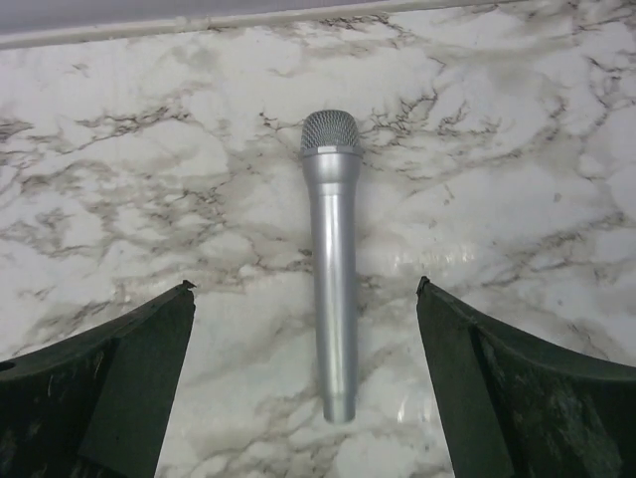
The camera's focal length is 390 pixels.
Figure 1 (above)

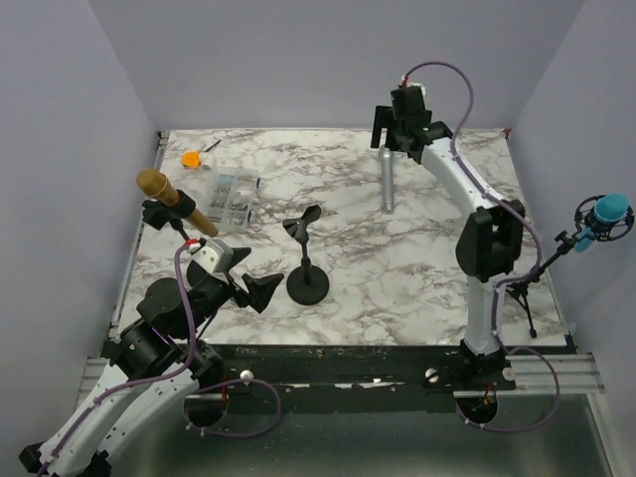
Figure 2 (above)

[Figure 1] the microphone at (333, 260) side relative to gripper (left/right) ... Right
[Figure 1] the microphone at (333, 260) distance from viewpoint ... 29.0 cm
